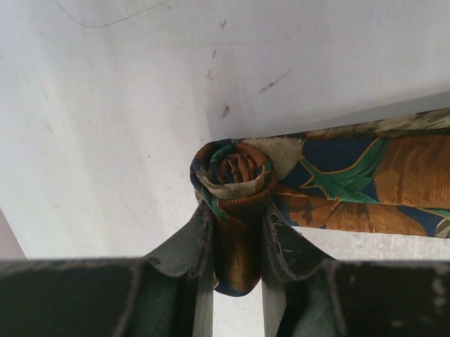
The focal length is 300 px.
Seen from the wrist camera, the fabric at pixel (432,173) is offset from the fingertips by 8 centimetres right.
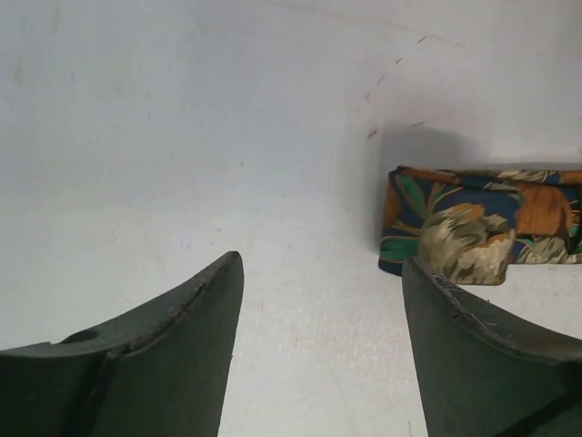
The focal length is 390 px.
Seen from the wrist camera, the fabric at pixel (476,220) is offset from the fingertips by 8 centimetres right.
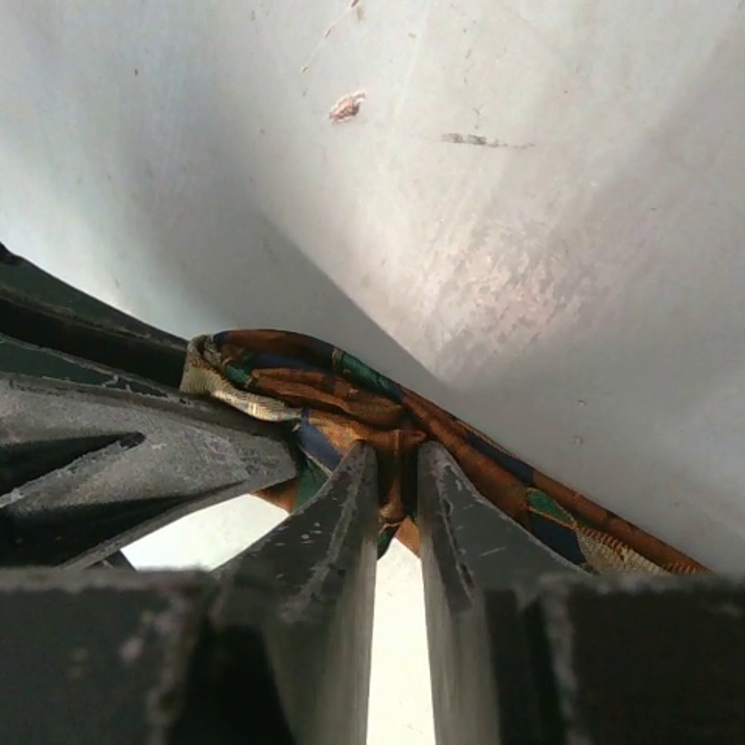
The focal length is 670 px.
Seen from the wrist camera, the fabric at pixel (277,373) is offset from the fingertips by 3 centimetres left.
